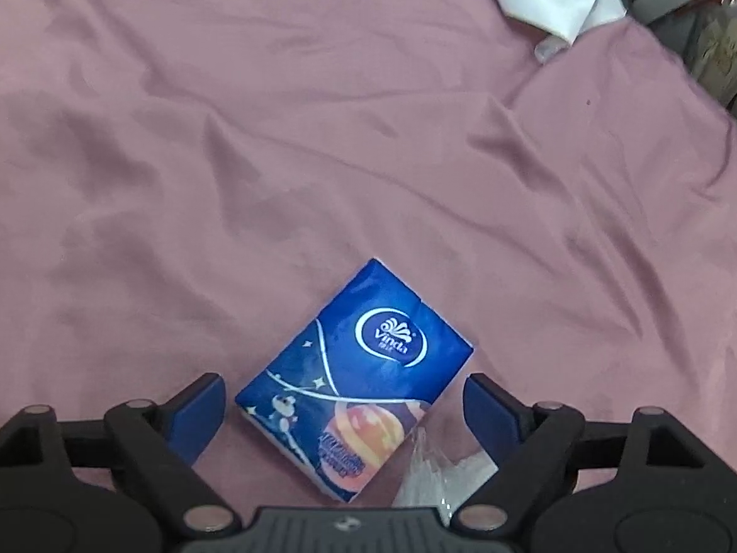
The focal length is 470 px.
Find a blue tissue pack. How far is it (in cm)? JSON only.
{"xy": [350, 387], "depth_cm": 15.0}
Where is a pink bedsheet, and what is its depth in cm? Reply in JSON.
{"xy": [234, 77], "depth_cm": 20.5}
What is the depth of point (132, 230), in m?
0.169
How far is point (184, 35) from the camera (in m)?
0.207
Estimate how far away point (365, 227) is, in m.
0.191
